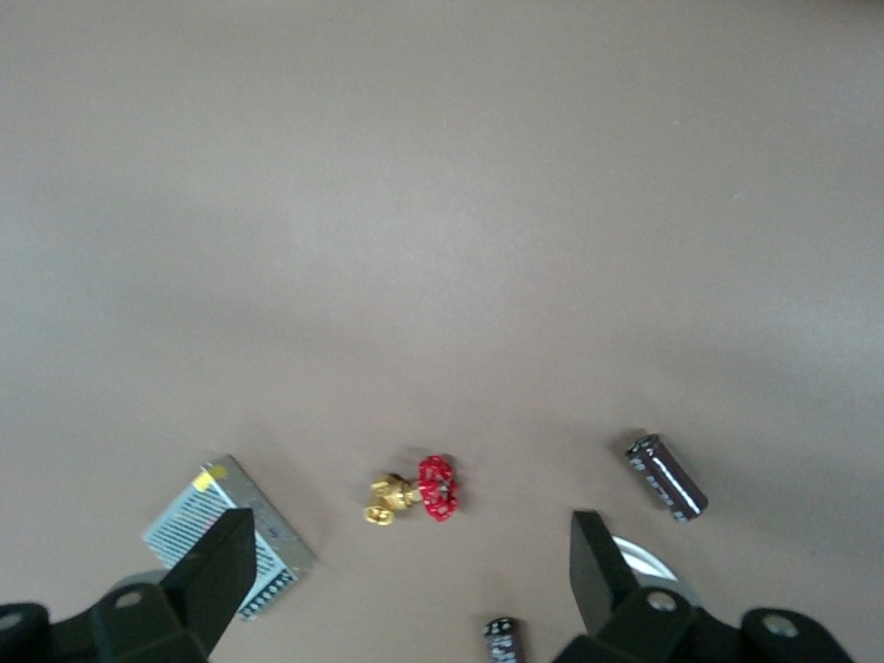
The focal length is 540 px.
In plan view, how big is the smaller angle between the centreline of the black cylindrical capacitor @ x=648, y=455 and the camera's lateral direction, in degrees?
50
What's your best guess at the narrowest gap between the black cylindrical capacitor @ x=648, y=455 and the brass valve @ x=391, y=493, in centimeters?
16.2
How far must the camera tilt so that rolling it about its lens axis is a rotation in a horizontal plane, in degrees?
14
